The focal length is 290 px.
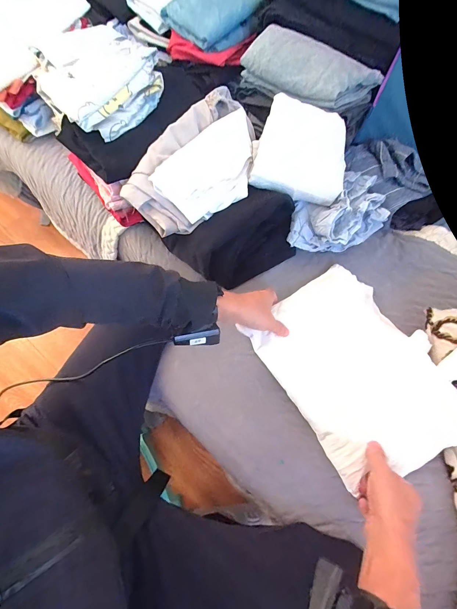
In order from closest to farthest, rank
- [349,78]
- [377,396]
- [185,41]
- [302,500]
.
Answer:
[302,500] < [377,396] < [349,78] < [185,41]

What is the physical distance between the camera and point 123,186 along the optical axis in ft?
1.669

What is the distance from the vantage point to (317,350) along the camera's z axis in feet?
1.631

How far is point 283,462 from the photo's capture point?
45.5 centimetres

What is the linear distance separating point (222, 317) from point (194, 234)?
185mm

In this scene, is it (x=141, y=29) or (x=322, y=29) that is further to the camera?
(x=141, y=29)

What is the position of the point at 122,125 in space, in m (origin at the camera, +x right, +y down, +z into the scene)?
(-0.193, -0.326, 0.522)

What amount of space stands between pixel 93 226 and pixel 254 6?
0.633m

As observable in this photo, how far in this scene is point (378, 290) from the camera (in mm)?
553

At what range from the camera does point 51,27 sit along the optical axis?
0.621 metres

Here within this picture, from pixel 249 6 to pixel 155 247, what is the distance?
1.984 ft

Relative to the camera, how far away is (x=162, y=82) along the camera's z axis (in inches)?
21.12

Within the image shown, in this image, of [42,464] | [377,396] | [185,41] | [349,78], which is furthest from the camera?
[185,41]

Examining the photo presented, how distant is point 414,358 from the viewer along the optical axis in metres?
0.467

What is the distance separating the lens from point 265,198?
20.01 inches

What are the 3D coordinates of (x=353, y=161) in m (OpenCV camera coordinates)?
(0.263, -0.303, 0.604)

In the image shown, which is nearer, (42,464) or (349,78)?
(42,464)

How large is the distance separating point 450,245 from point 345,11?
477mm

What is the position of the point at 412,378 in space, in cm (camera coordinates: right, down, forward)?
(29.9, 12.0, 46.6)

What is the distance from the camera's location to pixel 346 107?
55.4 cm

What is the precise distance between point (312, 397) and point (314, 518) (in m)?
0.174

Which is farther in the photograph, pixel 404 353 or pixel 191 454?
pixel 191 454

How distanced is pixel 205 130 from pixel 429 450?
0.641 metres
